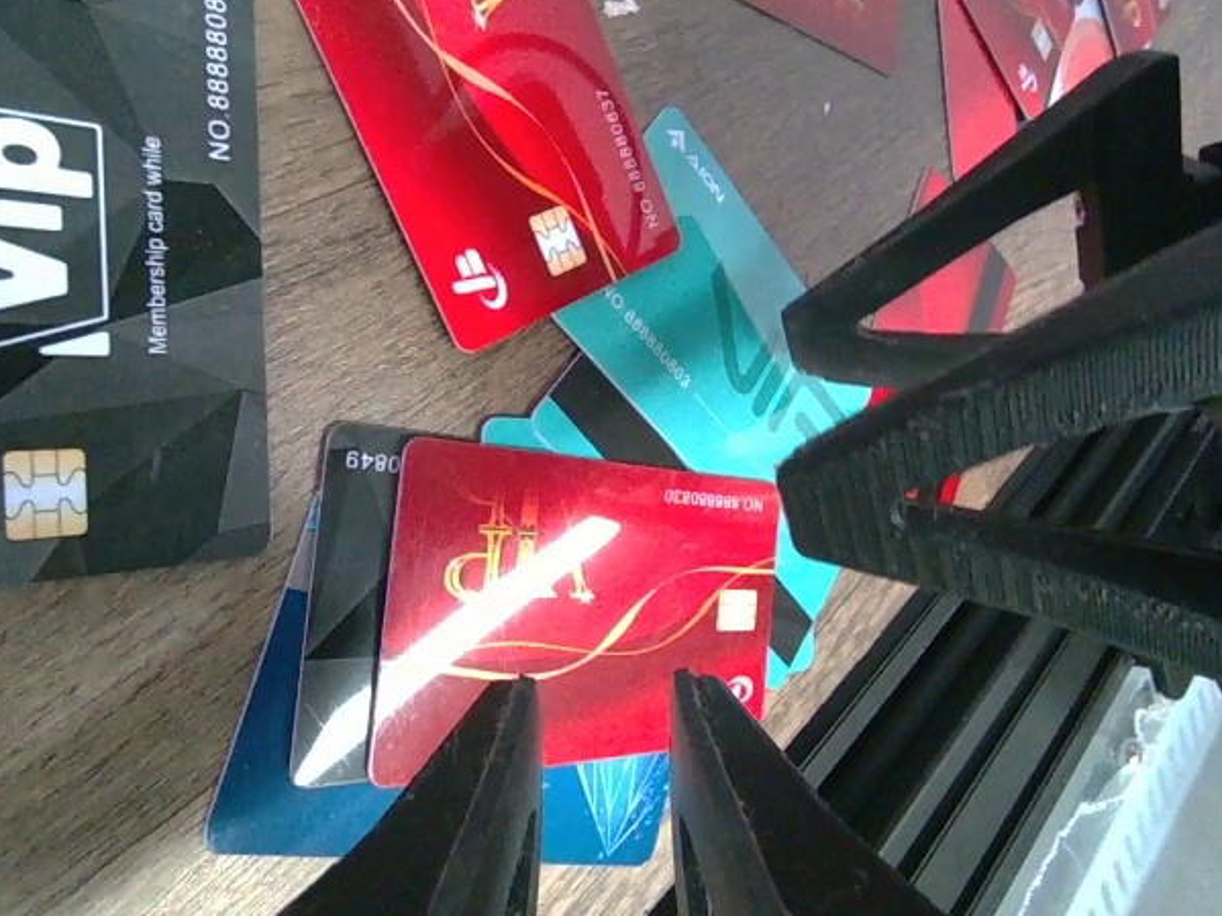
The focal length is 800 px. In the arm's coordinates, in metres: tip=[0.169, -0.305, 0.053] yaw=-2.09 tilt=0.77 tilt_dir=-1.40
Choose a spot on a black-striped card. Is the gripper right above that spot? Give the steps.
Black-striped card: pixel (345, 613)
Going straight down, the gripper lands at: (452, 655)
Gap right in the image ≈ -0.017 m
Gap up in the image ≈ 0.009 m
Image right, in the arm's axes = (cos(yaw), sin(yaw)) = (cos(-2.09), sin(-2.09)) = (-0.496, -0.868)
Image up, in the arm's axes = (-sin(yaw), cos(yaw)) = (0.868, -0.496)
Move = gap right × image right + gap up × image up = -0.017 × (-0.496, -0.868) + 0.009 × (0.868, -0.496) = (0.016, 0.010) m
Target = tip + move = (0.169, -0.305) + (0.016, 0.010) = (0.185, -0.295) m
Length of the move = √(0.016² + 0.010²) = 0.019 m
Lined up (within 0.02 m)? 0.019 < 0.02, so yes
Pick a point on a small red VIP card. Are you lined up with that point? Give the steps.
Small red VIP card: pixel (555, 598)
Going straight down, the gripper lands at: (452, 655)
Gap right in the image ≈ 0.020 m
Gap up in the image ≈ 0.007 m
Image right, in the arm's axes = (cos(yaw), sin(yaw)) = (cos(-2.09), sin(-2.09)) = (-0.496, -0.868)
Image up, in the arm's axes = (-sin(yaw), cos(yaw)) = (0.868, -0.496)
Move = gap right × image right + gap up × image up = 0.020 × (-0.496, -0.868) + 0.007 × (0.868, -0.496) = (-0.004, -0.021) m
Target = tip + move = (0.169, -0.305) + (-0.004, -0.021) = (0.165, -0.326) m
Length of the move = √((-0.004)² + (-0.021)²) = 0.021 m
Lined up (within 0.02 m)? 0.021 ≥ 0.02, so no
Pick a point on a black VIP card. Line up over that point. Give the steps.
Black VIP card: pixel (94, 284)
Going straight down, the gripper lands at: (452, 655)
Gap right in the image ≈ -0.049 m
Gap up in the image ≈ 0.055 m
Image right, in the arm's axes = (cos(yaw), sin(yaw)) = (cos(-2.09), sin(-2.09)) = (-0.496, -0.868)
Image up, in the arm's axes = (-sin(yaw), cos(yaw)) = (0.868, -0.496)
Move = gap right × image right + gap up × image up = -0.049 × (-0.496, -0.868) + 0.055 × (0.868, -0.496) = (0.072, 0.015) m
Target = tip + move = (0.169, -0.305) + (0.072, 0.015) = (0.241, -0.290) m
Length of the move = √(0.072² + 0.015²) = 0.074 m
Lined up before moving (within 0.02 m)? 0.074 ≥ 0.02, so no
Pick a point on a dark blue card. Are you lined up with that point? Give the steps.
Dark blue card: pixel (278, 804)
Going straight down, the gripper lands at: (452, 655)
Gap right in the image ≈ -0.026 m
Gap up in the image ≈ -0.018 m
Image right, in the arm's axes = (cos(yaw), sin(yaw)) = (cos(-2.09), sin(-2.09)) = (-0.496, -0.868)
Image up, in the arm's axes = (-sin(yaw), cos(yaw)) = (0.868, -0.496)
Move = gap right × image right + gap up × image up = -0.026 × (-0.496, -0.868) + (-0.018) × (0.868, -0.496) = (-0.003, 0.031) m
Target = tip + move = (0.169, -0.305) + (-0.003, 0.031) = (0.166, -0.274) m
Length of the move = √((-0.003)² + 0.031²) = 0.031 m
Lined up (within 0.02 m)? 0.031 ≥ 0.02, so no
